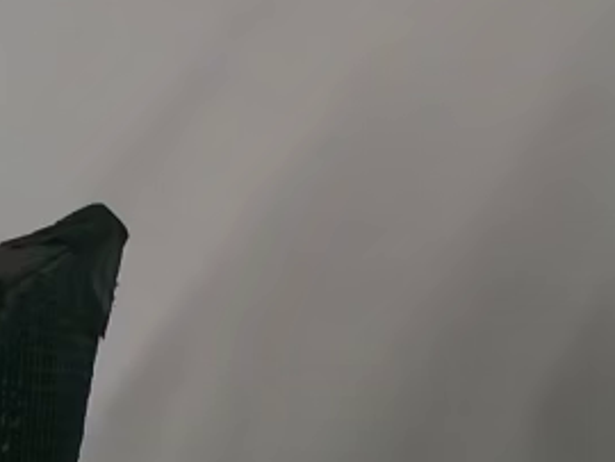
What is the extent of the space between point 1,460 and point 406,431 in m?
0.10

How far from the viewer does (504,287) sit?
16.2 cm

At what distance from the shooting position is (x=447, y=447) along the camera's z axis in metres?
0.15

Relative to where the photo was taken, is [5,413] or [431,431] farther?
[431,431]

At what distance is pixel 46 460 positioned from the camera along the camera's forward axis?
0.271 ft

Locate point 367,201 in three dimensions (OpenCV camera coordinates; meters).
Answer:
(0.012, -0.006, 0.173)

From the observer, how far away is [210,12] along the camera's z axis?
192 millimetres

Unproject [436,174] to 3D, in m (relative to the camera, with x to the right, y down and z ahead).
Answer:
(0.025, -0.011, 0.173)

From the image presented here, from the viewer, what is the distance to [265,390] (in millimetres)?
162

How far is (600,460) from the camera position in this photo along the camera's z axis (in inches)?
5.79

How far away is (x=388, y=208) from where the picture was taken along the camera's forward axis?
0.563 ft

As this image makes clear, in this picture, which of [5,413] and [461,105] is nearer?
[5,413]

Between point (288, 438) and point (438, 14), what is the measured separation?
0.09 m

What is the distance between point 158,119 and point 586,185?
8.5cm

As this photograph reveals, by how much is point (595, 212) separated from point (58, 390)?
0.365 ft

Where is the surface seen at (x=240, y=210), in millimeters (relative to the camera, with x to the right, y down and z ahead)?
(-13, -4, 175)

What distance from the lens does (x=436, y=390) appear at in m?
0.16

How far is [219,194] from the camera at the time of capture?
17.7 cm

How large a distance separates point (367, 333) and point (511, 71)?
2.38 inches
